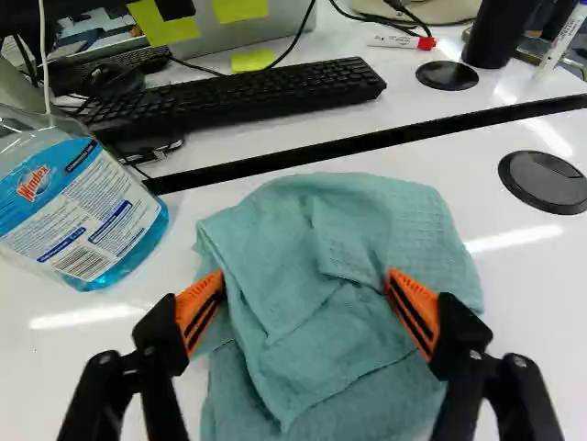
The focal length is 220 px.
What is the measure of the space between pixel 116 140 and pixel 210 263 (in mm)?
265

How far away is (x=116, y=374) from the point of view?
0.10 m

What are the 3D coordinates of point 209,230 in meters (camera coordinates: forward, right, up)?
(0.198, -0.083, -0.002)

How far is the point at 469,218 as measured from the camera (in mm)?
213

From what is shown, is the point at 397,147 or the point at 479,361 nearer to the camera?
the point at 479,361

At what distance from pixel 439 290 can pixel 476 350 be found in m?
0.07

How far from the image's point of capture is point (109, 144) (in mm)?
303

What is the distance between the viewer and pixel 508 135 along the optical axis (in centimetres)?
26.5

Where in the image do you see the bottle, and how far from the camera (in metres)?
(78, 206), 0.160 metres

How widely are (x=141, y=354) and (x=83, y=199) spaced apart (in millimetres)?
134

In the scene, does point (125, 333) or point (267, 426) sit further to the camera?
point (125, 333)

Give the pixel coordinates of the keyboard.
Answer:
(230, 96)

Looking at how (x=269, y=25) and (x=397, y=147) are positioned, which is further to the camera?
(x=269, y=25)

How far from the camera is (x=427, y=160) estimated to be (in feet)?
0.85

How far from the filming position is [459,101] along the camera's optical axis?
30.1 cm

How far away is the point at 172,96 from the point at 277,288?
1.127 ft

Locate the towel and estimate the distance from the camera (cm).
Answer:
(339, 349), 15.2 cm

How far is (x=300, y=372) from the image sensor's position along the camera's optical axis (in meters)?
0.14

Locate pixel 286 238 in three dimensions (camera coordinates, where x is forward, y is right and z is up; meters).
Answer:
(0.193, -0.013, -0.009)

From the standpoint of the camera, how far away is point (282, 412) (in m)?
0.13
